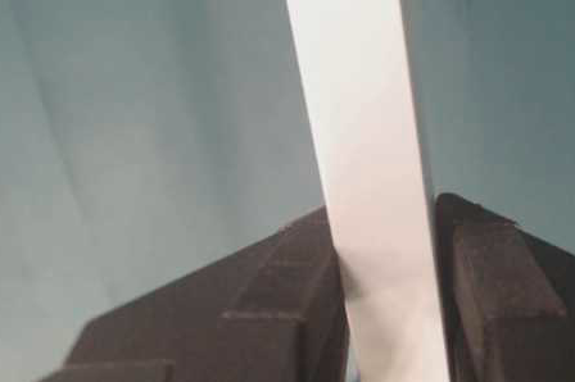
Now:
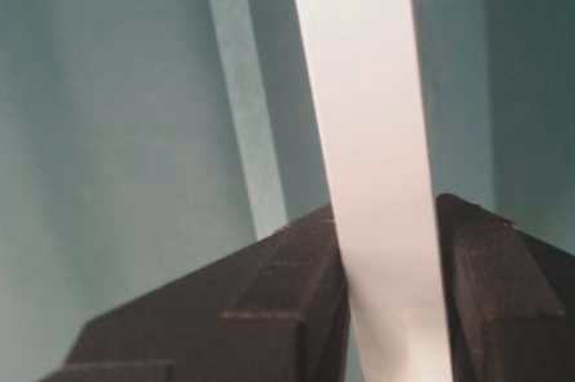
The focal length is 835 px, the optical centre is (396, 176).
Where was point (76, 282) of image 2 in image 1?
[207, 150]
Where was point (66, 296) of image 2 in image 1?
[199, 161]
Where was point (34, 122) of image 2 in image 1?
[184, 28]
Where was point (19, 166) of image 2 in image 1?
[172, 61]
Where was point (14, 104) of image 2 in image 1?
[171, 15]
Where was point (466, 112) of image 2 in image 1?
[488, 20]
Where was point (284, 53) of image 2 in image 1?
out of view
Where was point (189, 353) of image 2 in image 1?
on the gripper
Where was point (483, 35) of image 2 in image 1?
out of view
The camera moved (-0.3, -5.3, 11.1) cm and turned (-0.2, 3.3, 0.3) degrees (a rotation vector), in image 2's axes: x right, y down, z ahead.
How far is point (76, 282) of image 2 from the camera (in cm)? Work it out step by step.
Match in image 1: (207, 150)
Lens distortion: small
Corrected for the turn = (207, 150) rotated by (0.2, -3.3, -0.3) degrees = (156, 148)
Shift in y = 148 − 282 = -134 px
Pixels from centre = 148 − 176 = -28 px
Depth = (focal length × move down − pixels from centre × move ahead) / shift = (835 × (-5.3) − (-28) × 11.1) / (-134) = (-4425.5 − (-310.8)) / (-134) = -4114.7 / (-134) = 30.7 cm
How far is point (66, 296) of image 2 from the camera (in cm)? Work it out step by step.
Match in image 1: (199, 161)
Lens distortion: small
Corrected for the turn = (199, 161) rotated by (0.2, -3.3, -0.3) degrees = (147, 159)
Shift in y = 159 − 296 = -137 px
Pixels from centre = 159 − 176 = -17 px
Depth = (focal length × move down − pixels from centre × move ahead) / shift = (835 × (-5.3) − (-17) × 11.1) / (-137) = (-4425.5 − (-188.7)) / (-137) = -4236.8 / (-137) = 30.9 cm
